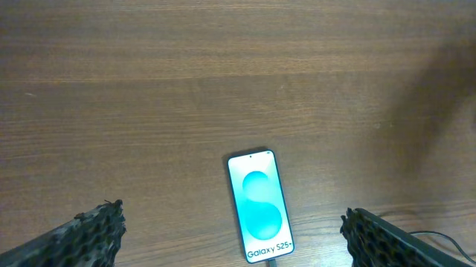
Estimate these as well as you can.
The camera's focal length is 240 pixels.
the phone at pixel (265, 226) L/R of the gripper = right
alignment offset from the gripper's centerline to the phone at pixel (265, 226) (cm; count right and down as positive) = [4.0, 21.0]
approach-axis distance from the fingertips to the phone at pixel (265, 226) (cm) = 19.1
